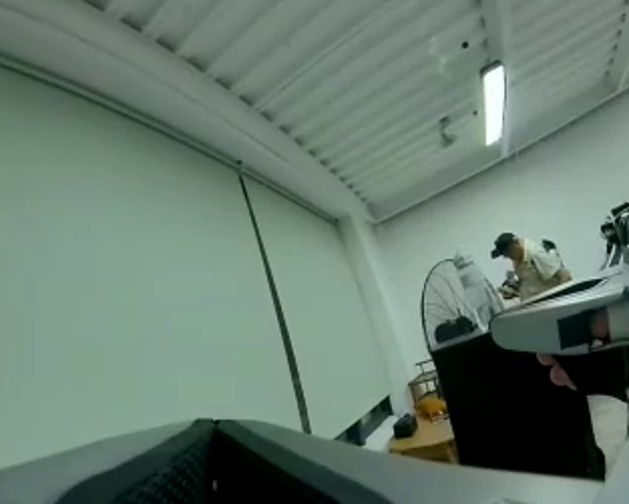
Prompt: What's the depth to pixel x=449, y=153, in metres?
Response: Roughly 3.918 metres from the viewpoint.

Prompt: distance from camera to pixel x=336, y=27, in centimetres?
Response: Approximately 183.0 centimetres.

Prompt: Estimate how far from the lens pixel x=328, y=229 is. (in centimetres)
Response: I'd estimate 348.9 centimetres.

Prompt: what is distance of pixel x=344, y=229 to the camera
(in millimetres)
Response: That's 3780 millimetres.

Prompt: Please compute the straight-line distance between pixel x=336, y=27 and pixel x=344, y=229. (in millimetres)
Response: ~2290 millimetres

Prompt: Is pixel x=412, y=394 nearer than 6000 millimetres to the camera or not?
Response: yes

